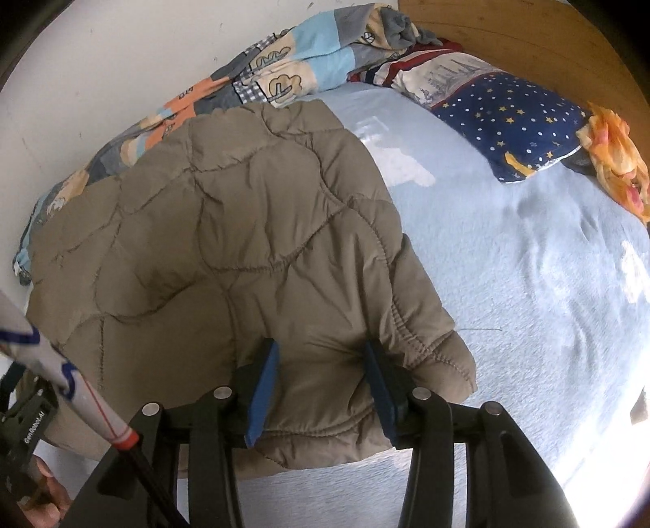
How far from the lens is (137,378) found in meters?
0.107

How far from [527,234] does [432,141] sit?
0.215m

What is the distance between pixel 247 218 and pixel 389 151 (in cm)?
26.1

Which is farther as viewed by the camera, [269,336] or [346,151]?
[346,151]

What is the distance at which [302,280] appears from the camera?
4.97 inches

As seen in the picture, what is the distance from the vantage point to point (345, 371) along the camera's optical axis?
4.25 inches

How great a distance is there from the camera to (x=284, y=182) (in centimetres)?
15.4

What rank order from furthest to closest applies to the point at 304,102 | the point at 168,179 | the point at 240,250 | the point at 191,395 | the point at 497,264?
the point at 304,102 > the point at 497,264 > the point at 168,179 > the point at 240,250 > the point at 191,395

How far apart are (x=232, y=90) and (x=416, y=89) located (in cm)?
44.7

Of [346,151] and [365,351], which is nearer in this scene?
[365,351]

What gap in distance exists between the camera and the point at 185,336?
0.392 ft

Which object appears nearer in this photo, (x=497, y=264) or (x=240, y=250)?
(x=240, y=250)

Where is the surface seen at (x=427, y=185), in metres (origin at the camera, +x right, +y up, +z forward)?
(0.125, 0.112, 0.260)

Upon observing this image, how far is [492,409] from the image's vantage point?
61 millimetres

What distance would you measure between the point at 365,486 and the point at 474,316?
0.488ft

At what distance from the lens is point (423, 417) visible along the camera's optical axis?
0.064 meters

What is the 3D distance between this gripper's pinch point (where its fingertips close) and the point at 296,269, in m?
0.045

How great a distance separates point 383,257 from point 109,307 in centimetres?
17.4

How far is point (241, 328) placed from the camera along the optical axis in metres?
0.122

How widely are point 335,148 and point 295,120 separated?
0.217 feet

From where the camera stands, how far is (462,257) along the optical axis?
0.198 m

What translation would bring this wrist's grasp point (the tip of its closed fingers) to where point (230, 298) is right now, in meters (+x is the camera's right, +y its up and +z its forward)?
(-0.050, 0.027, 0.001)

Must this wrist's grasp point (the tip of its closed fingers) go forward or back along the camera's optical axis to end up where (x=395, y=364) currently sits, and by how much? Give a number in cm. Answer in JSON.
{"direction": "back", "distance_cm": 3.7}

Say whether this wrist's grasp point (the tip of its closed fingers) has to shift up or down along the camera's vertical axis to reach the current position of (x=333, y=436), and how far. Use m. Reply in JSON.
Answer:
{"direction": "down", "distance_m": 0.033}

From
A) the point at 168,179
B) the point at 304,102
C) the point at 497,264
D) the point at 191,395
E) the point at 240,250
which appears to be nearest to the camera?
the point at 191,395

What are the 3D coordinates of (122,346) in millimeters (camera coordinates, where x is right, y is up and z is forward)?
(-122, -40, 114)

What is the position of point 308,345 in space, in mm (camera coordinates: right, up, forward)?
(-6, -30, 114)
